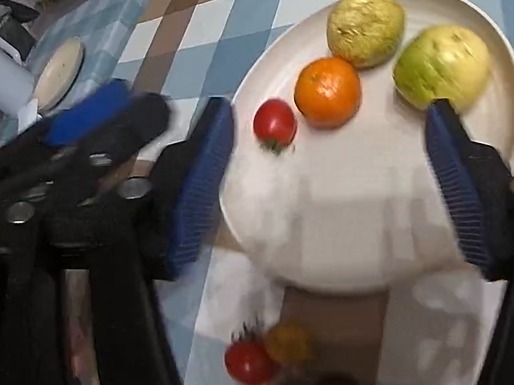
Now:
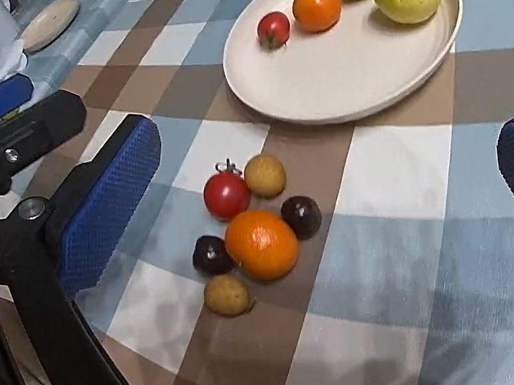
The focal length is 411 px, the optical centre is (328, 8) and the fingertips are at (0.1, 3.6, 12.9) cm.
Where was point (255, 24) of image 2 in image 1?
[250, 117]
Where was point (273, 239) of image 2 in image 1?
out of view
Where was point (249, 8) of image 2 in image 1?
[245, 83]
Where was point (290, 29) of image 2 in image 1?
[296, 124]
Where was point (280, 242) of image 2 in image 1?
out of view
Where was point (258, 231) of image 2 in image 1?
out of view
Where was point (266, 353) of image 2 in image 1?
out of view
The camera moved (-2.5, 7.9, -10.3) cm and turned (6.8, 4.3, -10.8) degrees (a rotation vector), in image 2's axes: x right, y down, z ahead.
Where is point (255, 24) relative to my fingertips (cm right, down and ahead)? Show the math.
In image 1: (250, 117)
Lens distortion: small
Corrected for the turn = (250, 117) rotated by (-6.8, -4.3, 10.8) degrees = (189, 153)
Shift in y = 153 − 24 = 129 px
Pixels from centre = 153 − 8 = 145 px
Depth = (focal length × move down − pixels from centre × move ahead) / shift = (411 × 7.9 − 145 × (-10.3)) / 129 = (3246.9 − (-1493.5)) / 129 = 4740.4 / 129 = 36.7 cm
Right of the camera = (x − centre x) × depth / focal length = (255 − 328) × 36.7 / 411 = -6.5 cm
Down from the camera = (y − centre y) × depth / focal length = (24 − 8) × 36.7 / 411 = 1.4 cm
Offset = (right, down, depth) − fingertips = (-6.5, 1.4, 36.7) − (0.1, 3.6, 12.9) = (-6.6, -2.2, 23.8) cm
If I closed now, would that point be between the fingertips? no
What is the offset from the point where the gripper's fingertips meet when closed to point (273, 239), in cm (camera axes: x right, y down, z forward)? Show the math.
In image 1: out of view, so can't triangulate
Depth ≈ 18.0 cm
Right of the camera ≈ -2.7 cm
Down from the camera ≈ 11.5 cm
Offset = (right, down, depth) − fingertips = (-2.7, 11.5, 18.0) − (0.1, 3.6, 12.9) = (-2.8, 7.9, 5.1) cm
If I closed now, would that point be between the fingertips? no
